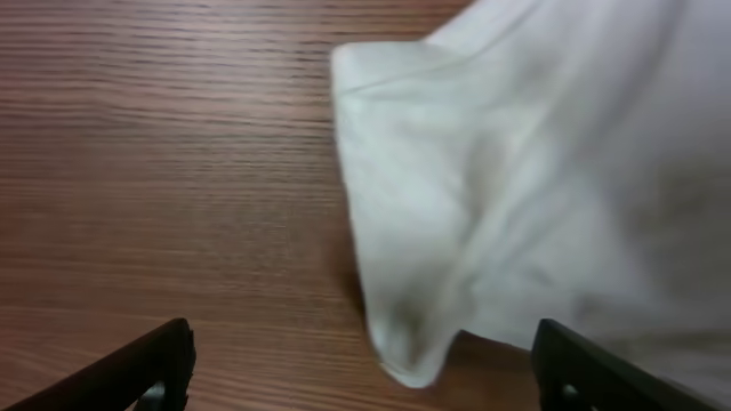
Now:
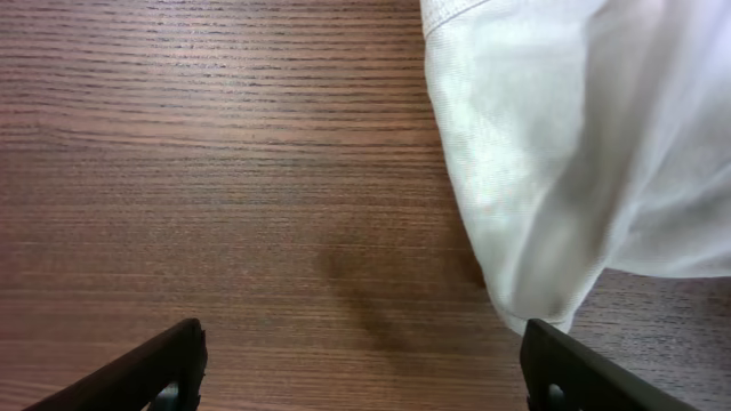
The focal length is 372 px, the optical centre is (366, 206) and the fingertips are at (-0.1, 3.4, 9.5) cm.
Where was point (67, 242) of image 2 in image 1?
[121, 217]
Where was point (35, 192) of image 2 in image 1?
[90, 167]
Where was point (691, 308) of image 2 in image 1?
out of view
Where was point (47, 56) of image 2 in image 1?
[100, 32]
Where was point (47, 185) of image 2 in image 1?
[100, 161]
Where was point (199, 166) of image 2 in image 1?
[243, 143]
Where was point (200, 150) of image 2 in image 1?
[246, 127]
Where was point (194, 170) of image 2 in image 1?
[239, 148]
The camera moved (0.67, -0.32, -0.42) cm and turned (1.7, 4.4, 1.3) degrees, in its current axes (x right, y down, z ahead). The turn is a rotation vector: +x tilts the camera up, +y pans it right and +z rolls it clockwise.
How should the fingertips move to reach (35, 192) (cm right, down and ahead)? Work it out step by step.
Match in image 1: (90, 167)
Lens distortion: small
Without the rotation = (90, 167) rotated by (-1.7, -4.4, -1.3) degrees = (43, 183)
Shift in y = 183 − 192 = -9 px, too small to triangulate
Estimated depth ≈ 15.4 cm
Right of the camera ≈ -13.9 cm
Down from the camera ≈ -0.6 cm
From the fingertips = (right, down, depth) − fingertips = (-13.9, -0.6, 15.4) − (-0.1, 3.4, 9.5) = (-13.8, -4.0, 5.9) cm
If I closed now, would that point be between the fingertips? no
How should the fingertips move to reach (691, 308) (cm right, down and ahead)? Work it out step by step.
Match in image 1: out of view, so can't triangulate
Estimated depth ≈ 14.5 cm
Right of the camera ≈ 12.9 cm
Down from the camera ≈ 4.0 cm
From the fingertips = (right, down, depth) − fingertips = (12.9, 4.0, 14.5) − (-0.1, 3.4, 9.5) = (13.0, 0.6, 5.0) cm
If I closed now, would that point be between the fingertips? no
